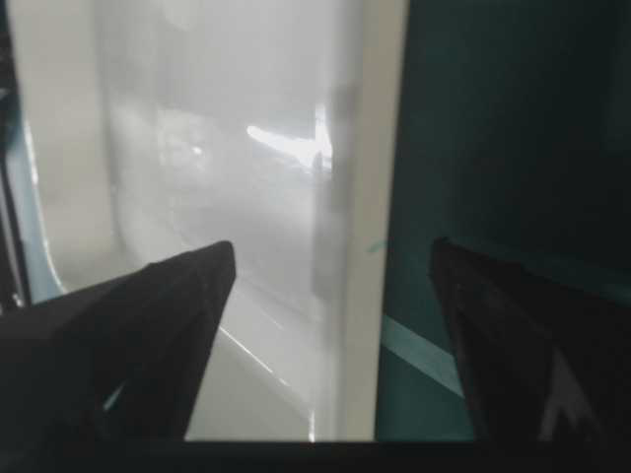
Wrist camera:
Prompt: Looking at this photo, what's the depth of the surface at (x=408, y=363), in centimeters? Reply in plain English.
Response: The surface at (x=408, y=363) sits 19.6 cm from the camera.

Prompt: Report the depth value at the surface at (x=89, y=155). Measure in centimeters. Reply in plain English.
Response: Looking through the camera, the surface at (x=89, y=155) is about 36.6 cm away.

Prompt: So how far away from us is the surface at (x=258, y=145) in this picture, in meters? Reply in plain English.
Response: From the viewpoint of this photo, the surface at (x=258, y=145) is 0.230 m away.

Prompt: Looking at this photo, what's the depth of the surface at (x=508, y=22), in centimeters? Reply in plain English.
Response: The z-distance from the camera to the surface at (x=508, y=22) is 13.8 cm.

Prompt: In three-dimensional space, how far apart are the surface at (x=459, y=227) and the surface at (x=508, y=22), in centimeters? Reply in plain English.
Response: The distance from the surface at (x=459, y=227) to the surface at (x=508, y=22) is 5.1 cm.

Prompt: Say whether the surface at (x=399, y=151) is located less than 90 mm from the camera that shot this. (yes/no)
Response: No.

